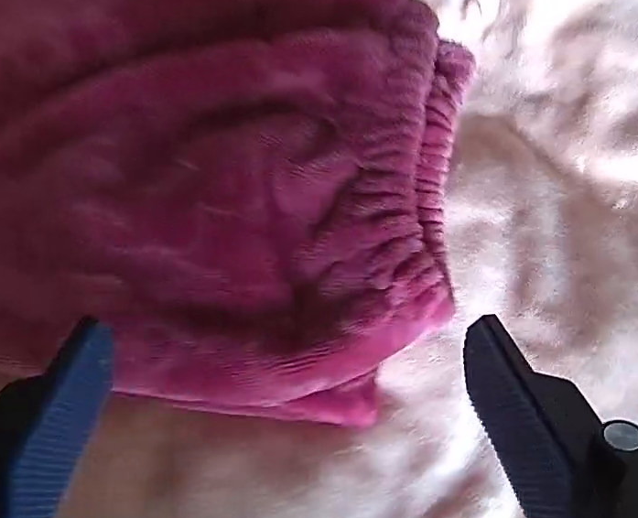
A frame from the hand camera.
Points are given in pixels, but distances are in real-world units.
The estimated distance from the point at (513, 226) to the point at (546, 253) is 25 mm.
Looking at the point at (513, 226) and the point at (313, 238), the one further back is the point at (513, 226).
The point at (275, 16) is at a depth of 242 mm.
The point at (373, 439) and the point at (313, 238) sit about 113 mm from each other.
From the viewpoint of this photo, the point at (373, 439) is 273 mm away.
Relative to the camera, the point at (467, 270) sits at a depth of 291 mm.
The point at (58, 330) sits 225 mm from the camera.
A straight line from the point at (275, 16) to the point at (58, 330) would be 174 mm long.
